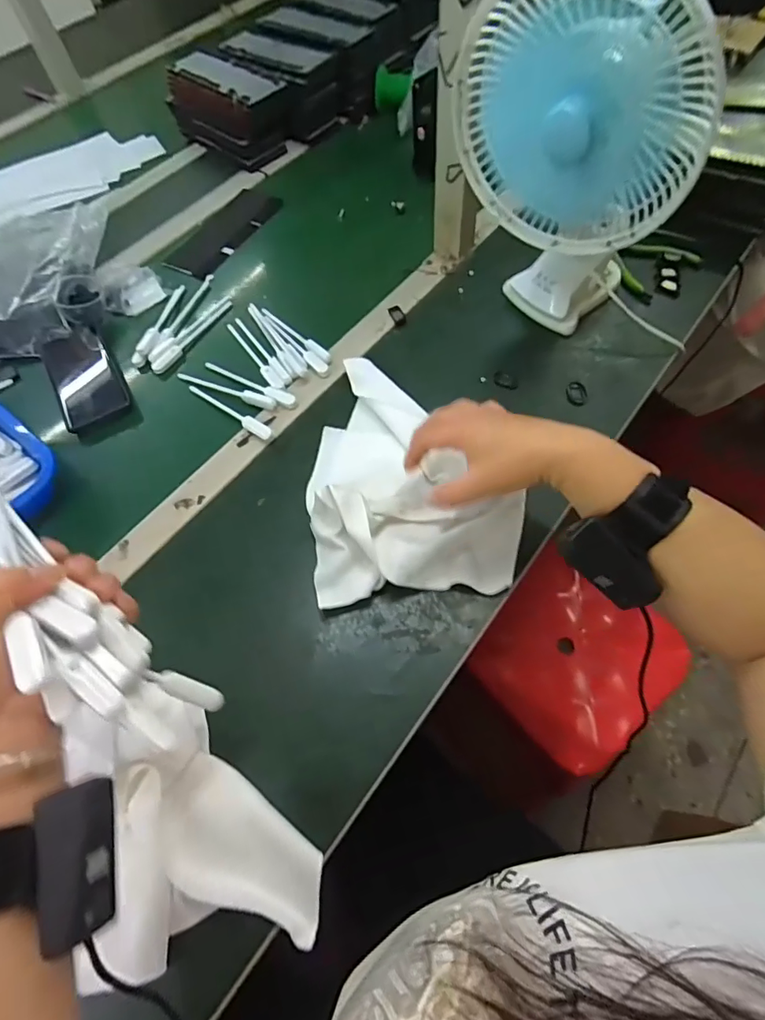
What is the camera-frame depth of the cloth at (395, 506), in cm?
47.7
